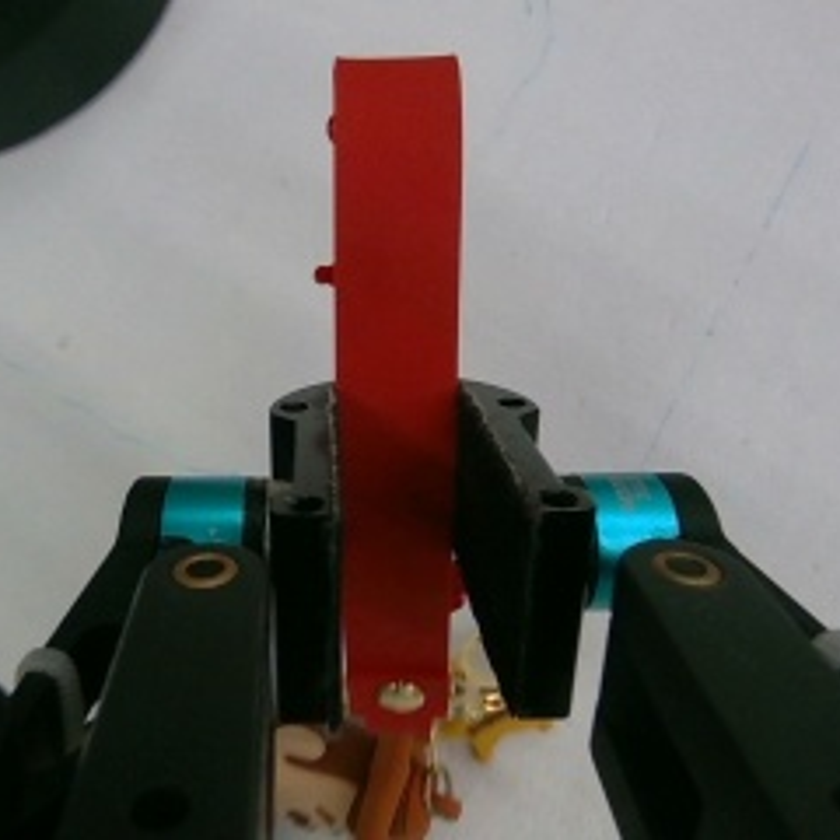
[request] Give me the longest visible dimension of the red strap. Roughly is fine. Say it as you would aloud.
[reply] ten centimetres
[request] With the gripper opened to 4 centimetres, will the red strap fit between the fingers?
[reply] yes
